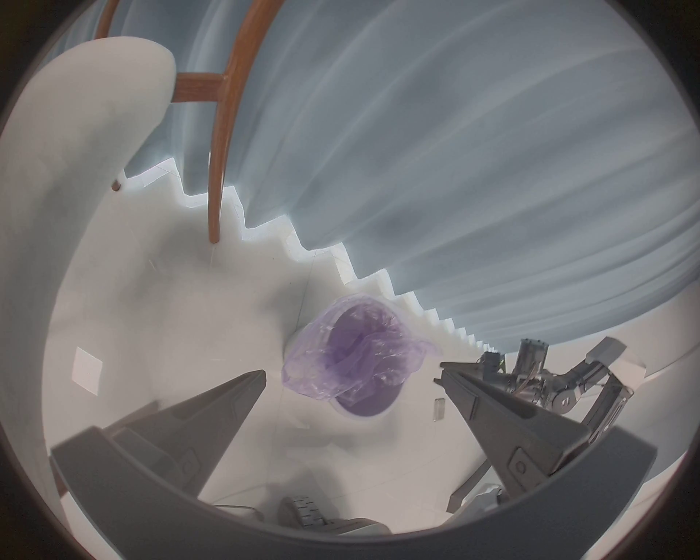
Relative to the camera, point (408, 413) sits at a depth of 652 mm.
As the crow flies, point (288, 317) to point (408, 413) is 620 mm.
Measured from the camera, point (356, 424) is 508 mm away.
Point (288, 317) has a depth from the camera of 501 mm.
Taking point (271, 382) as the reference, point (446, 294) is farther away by 333 mm.
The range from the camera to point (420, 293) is 817 mm.
